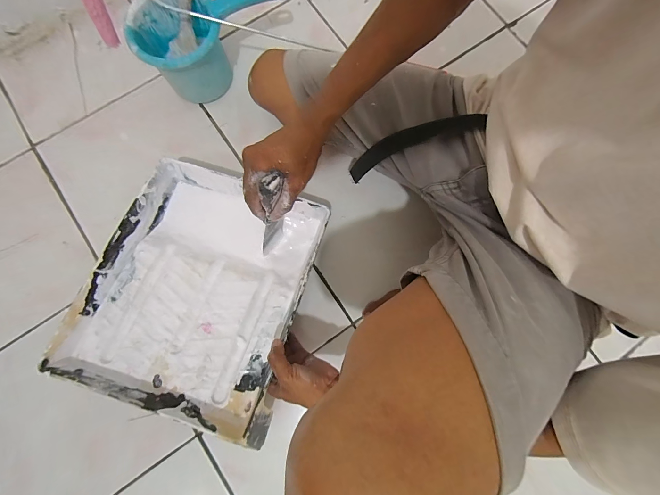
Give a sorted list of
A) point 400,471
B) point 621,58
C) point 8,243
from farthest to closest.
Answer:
point 8,243
point 621,58
point 400,471

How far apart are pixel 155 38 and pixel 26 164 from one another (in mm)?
347

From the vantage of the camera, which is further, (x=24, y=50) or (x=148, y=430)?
(x=24, y=50)

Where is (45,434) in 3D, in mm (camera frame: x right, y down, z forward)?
(-469, 309, 487)

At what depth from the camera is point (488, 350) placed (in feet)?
0.57

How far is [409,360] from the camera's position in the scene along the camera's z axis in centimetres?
16.2

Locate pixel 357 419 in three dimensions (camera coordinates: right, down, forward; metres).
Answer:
(0.013, 0.079, 0.136)

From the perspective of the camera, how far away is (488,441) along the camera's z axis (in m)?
0.14

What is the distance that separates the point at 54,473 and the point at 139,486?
0.15m

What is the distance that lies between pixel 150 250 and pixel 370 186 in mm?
397

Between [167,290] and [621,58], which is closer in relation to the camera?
[621,58]

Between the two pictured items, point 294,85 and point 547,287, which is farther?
point 294,85

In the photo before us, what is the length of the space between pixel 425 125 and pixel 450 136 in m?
0.03

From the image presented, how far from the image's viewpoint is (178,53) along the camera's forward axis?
52.7cm

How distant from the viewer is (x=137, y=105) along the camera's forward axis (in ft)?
1.89

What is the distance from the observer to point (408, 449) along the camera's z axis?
130 mm

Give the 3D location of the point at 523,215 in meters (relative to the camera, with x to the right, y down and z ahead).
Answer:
(0.161, -0.027, 0.245)

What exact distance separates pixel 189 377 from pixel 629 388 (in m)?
0.46

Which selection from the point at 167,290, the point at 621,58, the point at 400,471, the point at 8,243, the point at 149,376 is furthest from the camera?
the point at 8,243

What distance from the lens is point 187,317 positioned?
1.446 feet

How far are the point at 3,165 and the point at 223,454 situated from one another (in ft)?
2.20

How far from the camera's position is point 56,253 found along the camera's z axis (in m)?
0.53

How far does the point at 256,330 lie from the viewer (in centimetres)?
43.6
